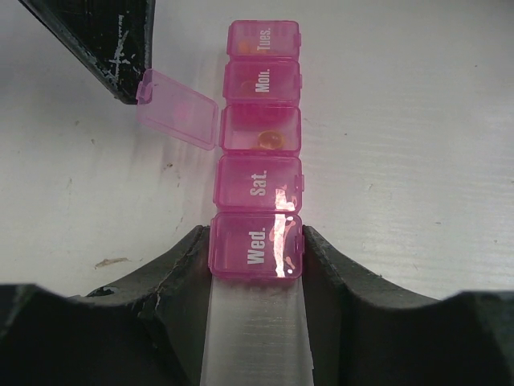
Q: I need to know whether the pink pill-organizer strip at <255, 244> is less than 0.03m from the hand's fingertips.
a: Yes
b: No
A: a
